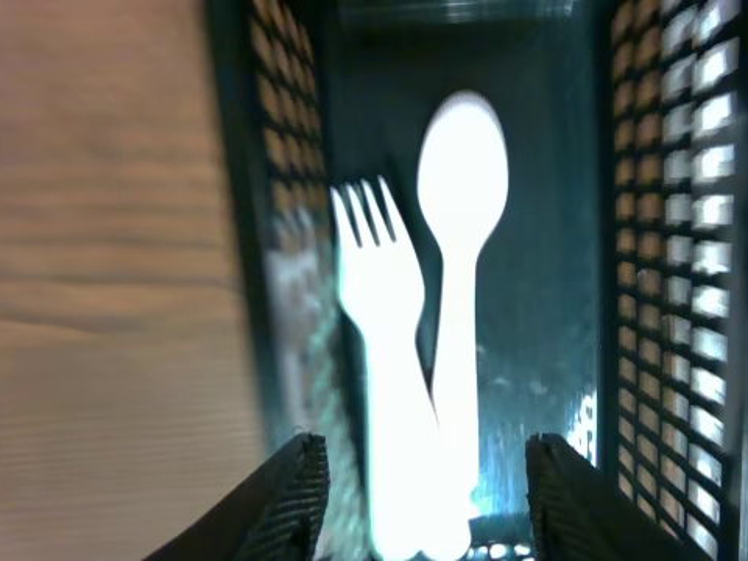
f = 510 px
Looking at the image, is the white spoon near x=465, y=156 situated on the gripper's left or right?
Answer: Looks like right.
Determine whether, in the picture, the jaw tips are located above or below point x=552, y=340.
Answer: The jaw tips appear below point x=552, y=340 in the picture.
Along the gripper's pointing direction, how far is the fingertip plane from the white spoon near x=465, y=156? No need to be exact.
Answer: That'd be 5 inches.
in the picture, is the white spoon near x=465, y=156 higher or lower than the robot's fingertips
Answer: The white spoon near x=465, y=156 is higher in the picture.
